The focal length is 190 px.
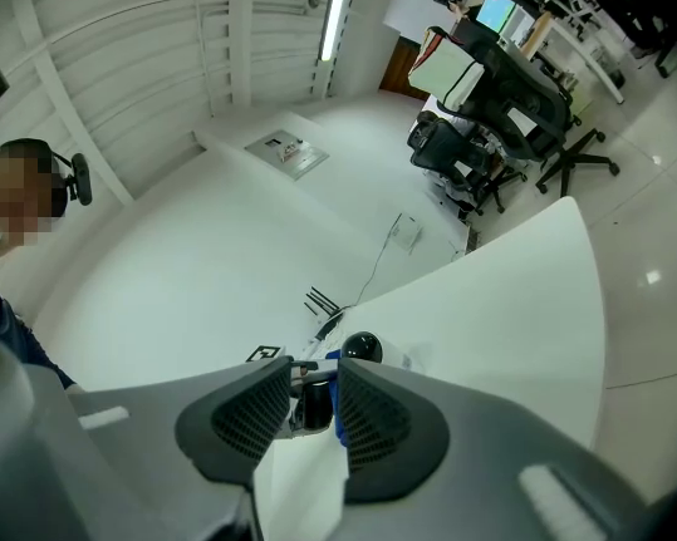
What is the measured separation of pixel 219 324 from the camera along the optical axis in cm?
100.8

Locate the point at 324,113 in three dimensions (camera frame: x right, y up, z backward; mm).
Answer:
(-139, 2180, -2178)

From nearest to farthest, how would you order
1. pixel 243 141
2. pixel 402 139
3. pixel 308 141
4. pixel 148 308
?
pixel 148 308, pixel 243 141, pixel 308 141, pixel 402 139

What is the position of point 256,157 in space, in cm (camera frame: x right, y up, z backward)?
(-63.6, 91.1, -129.2)

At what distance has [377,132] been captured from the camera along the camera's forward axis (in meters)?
2.23

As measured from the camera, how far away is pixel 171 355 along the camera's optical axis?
842 mm

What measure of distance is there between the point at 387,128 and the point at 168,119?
2.70 metres

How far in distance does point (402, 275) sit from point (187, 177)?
1.97 meters

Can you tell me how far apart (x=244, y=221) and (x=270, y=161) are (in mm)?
530

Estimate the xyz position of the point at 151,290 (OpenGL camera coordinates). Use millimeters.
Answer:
(-1244, -145, -920)

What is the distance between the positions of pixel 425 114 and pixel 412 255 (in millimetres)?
1361

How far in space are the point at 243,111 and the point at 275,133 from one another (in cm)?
62.1

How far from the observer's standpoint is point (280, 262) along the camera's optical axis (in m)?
1.26

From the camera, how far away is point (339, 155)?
1.55 meters

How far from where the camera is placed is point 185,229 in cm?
113.6

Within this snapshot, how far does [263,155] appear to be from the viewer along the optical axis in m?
1.32

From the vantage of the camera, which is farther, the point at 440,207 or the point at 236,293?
the point at 440,207

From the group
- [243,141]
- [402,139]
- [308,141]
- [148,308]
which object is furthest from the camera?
[402,139]

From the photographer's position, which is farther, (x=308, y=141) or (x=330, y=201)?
(x=308, y=141)

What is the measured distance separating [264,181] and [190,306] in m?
1.11

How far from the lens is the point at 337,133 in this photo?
198.7 cm

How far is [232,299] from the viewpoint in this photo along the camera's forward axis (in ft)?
3.56

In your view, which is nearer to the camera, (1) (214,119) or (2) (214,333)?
(2) (214,333)
